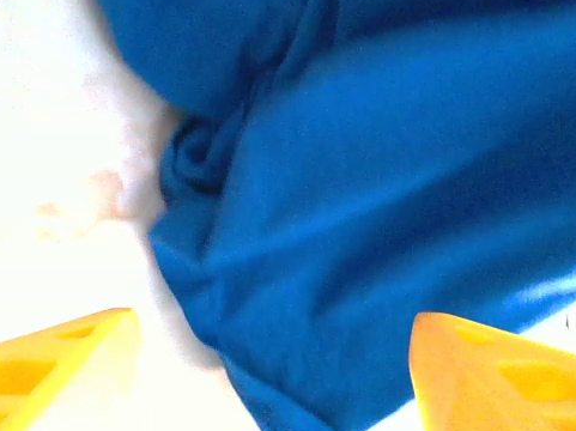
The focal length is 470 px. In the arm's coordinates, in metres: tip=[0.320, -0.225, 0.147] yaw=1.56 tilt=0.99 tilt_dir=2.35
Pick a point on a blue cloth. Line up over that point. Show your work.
Blue cloth: pixel (399, 159)
Going straight down, the gripper lands at: (33, 292)
Offset right in the picture ≈ 0.079 m
Offset up in the picture ≈ 0.049 m
Picture right, in the arm's axes = (cos(yaw), sin(yaw)) = (cos(1.56), sin(1.56)) = (0.011, 1.000)
Picture up, in the arm's axes = (-sin(yaw), cos(yaw)) = (-1.000, 0.011)
Move = offset right × picture right + offset up × picture up = 0.079 × (0.011, 1.000) + 0.049 × (-1.000, 0.011) = (-0.048, 0.080) m
New position = tip + move = (0.320, -0.225) + (-0.048, 0.080) = (0.272, -0.145) m
Distance to move = √((-0.048)² + 0.080²) = 0.093 m
Lined up before the move (within 0.02 m)? 0.093 ≥ 0.02, so no
